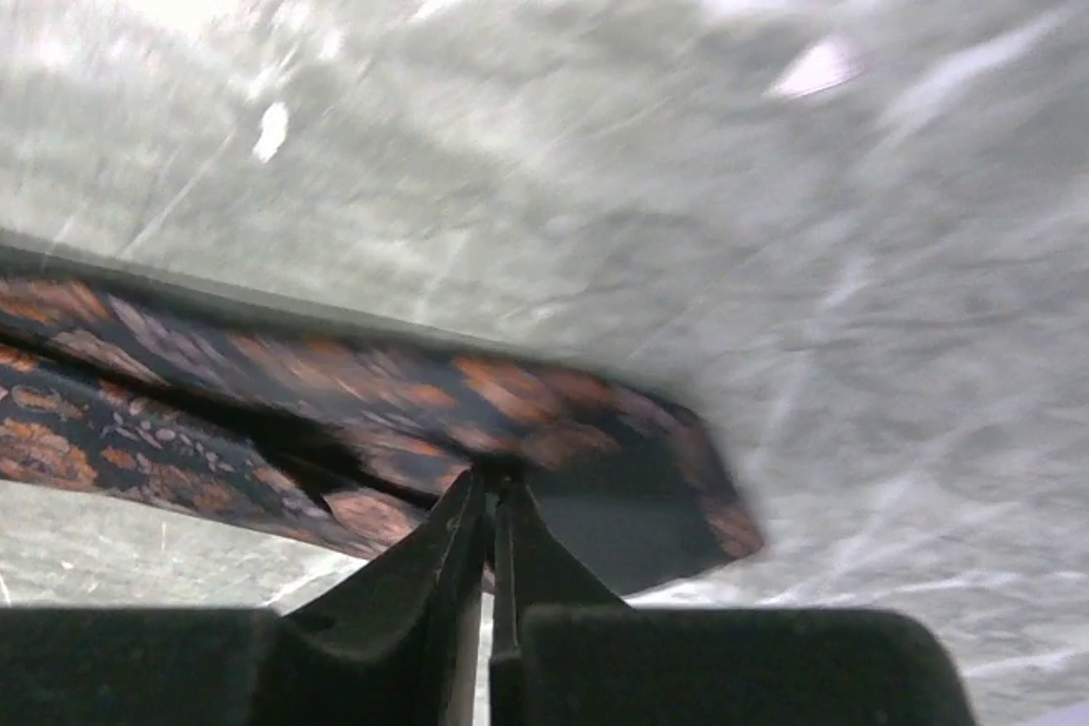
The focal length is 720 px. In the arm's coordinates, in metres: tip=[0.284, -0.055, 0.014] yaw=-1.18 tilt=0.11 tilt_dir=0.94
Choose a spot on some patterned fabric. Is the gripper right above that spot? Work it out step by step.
Patterned fabric: at (50, 378)
Going straight down, the gripper lands at: (492, 465)
Error right in the image: about -0.079 m
Error up in the image: about 0.029 m
Image right, in the arm's axes = (cos(yaw), sin(yaw)) = (cos(-1.18), sin(-1.18)) = (0.381, -0.925)
Image up, in the arm's axes = (-sin(yaw), cos(yaw)) = (0.925, 0.381)
Move = error right * image right + error up * image up = -0.079 * (0.381, -0.925) + 0.029 * (0.925, 0.381) = (-0.003, 0.084) m
Target = tip + move = (0.284, -0.055) + (-0.003, 0.084) = (0.281, 0.029) m
Length of the move = sqrt((-0.003)^2 + 0.084^2) = 0.084 m
Lined up (within 0.02 m)? 0.084 >= 0.02, so no
